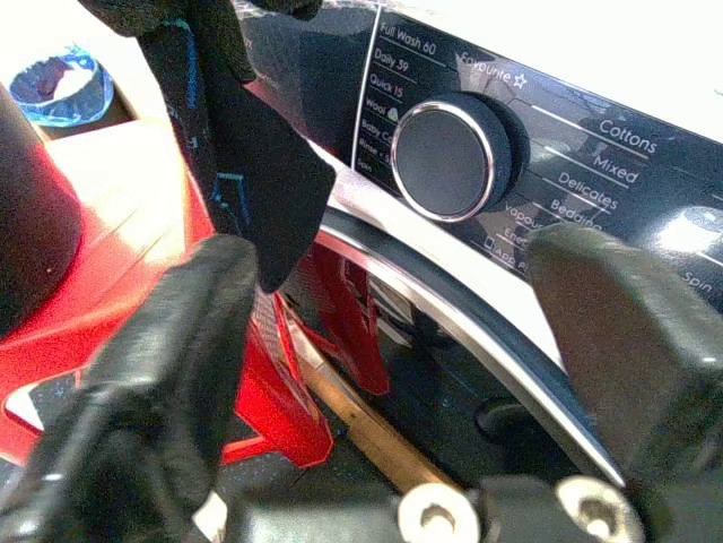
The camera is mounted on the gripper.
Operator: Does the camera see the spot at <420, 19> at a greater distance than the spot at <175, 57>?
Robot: yes
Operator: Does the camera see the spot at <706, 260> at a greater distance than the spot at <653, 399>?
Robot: yes
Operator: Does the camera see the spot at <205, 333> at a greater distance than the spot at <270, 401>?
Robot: no
